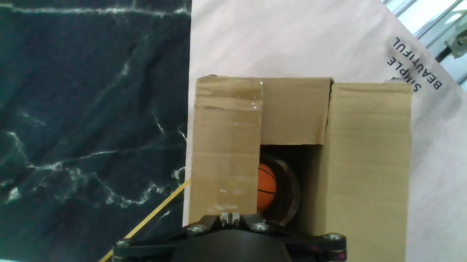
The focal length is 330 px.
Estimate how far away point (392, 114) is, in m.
0.25
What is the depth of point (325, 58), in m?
0.41
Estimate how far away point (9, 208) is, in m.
0.38
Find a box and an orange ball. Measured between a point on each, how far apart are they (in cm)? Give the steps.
Box: at (339, 123), depth ≈ 26.5 cm
Orange ball: at (266, 177), depth ≈ 34.7 cm
Difference in the image plane ≈ 7.6 cm
Depth difference = 34.7 - 26.5 = 8.2 cm
Total distance = √(difference in the image plane² + depth difference²) = √(7.6² + 8.2²) = 11.2 cm
